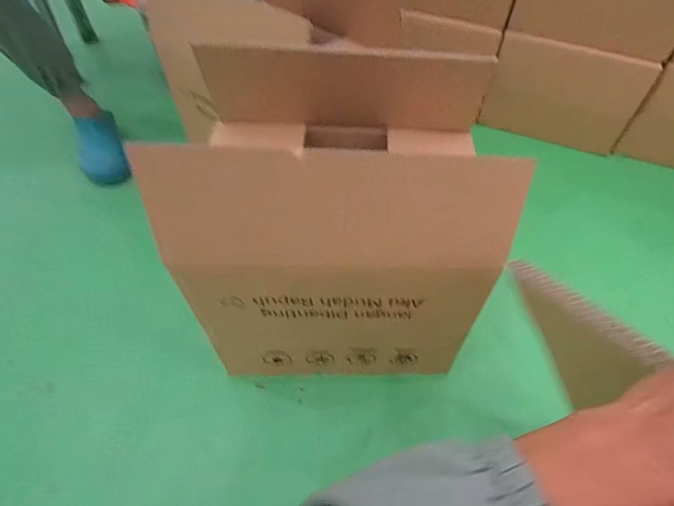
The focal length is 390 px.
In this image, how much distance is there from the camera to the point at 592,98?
34.59 inches

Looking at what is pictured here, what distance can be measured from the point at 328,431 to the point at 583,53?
941mm

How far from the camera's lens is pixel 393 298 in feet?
1.504

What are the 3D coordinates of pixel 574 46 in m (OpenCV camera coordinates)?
(0.530, -0.461, 0.813)

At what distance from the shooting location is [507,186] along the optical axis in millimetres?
346

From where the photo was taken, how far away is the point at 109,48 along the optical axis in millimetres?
1369

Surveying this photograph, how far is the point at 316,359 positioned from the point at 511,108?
79.9cm

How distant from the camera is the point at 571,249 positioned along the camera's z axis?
78.5 centimetres

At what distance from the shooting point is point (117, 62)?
140.2cm

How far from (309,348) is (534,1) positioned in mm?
874

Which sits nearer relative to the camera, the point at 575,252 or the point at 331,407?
the point at 331,407

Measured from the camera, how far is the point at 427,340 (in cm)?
55.5

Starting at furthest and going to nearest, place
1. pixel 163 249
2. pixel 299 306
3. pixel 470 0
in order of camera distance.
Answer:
pixel 470 0
pixel 299 306
pixel 163 249

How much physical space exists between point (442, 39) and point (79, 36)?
1073 millimetres

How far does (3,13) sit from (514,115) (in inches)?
40.60

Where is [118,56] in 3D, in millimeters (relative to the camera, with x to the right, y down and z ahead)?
(-727, -661, 1407)

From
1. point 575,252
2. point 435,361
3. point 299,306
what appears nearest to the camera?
point 299,306

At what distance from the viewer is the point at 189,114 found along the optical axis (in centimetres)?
79.7

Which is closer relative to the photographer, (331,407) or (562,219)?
(331,407)

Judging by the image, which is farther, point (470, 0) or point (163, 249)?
point (470, 0)

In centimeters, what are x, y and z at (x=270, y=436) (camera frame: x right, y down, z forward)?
(-9.8, 28.1, 61.1)

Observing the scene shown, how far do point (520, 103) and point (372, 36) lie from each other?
0.400 m

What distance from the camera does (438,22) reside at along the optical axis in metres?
0.893
